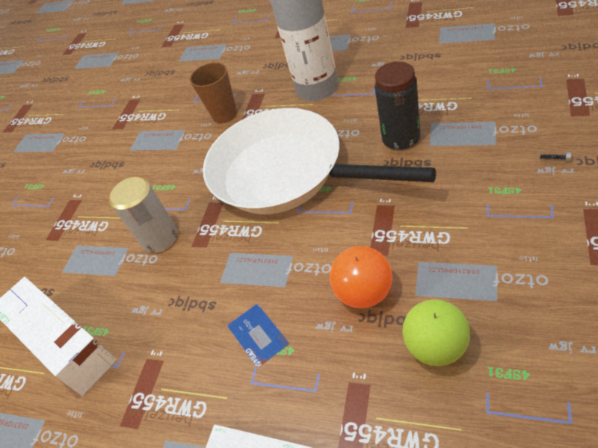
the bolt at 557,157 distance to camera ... 83.3 cm.
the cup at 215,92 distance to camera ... 101.8 cm.
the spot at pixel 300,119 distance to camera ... 99.2 cm.
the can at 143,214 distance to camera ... 83.2 cm.
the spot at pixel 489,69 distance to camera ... 101.1 cm.
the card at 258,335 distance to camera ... 76.2 cm.
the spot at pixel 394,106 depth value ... 85.2 cm.
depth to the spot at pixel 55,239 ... 98.0 cm.
